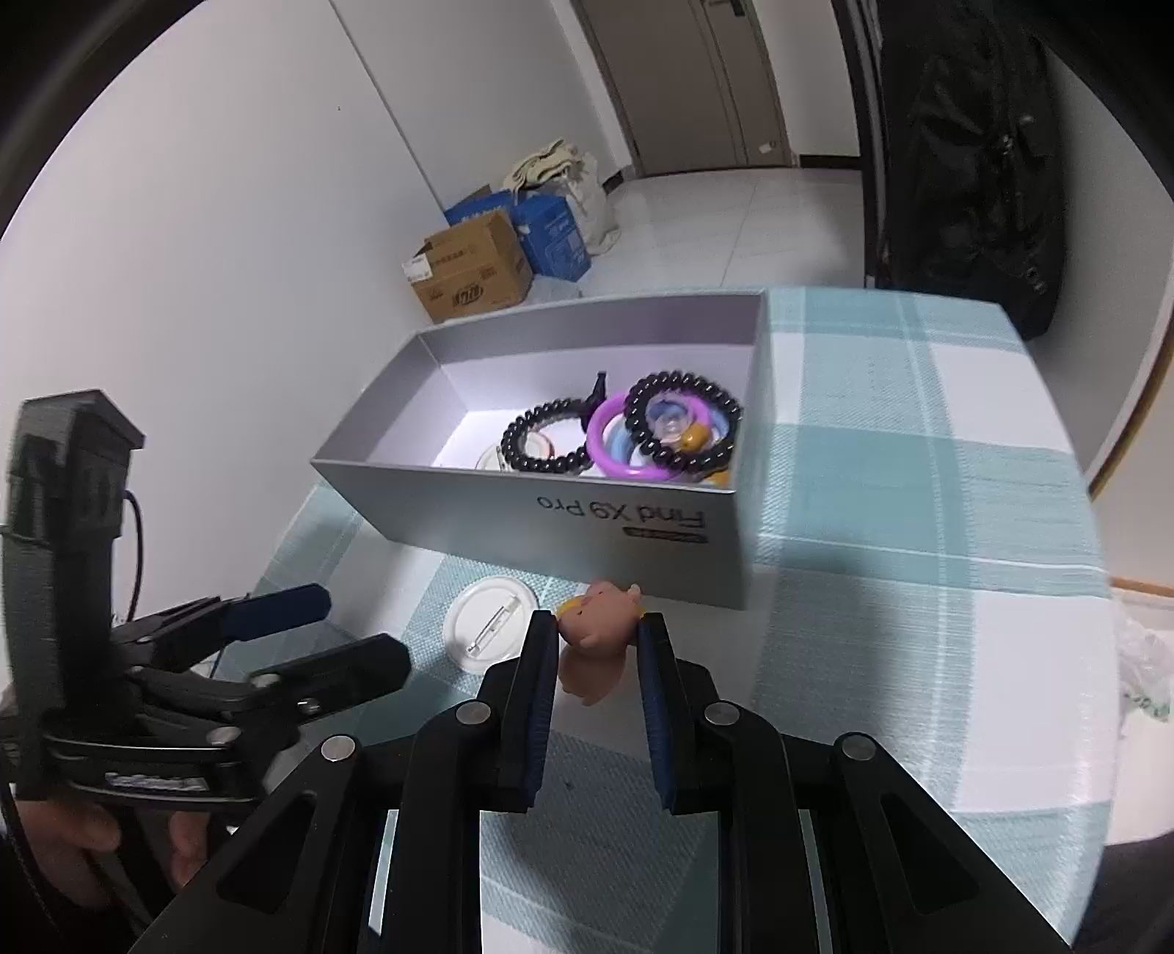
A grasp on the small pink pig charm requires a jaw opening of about 0.9 inches.
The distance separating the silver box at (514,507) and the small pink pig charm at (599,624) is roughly 1.7 inches.
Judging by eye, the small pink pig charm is 4.6 inches from the camera.
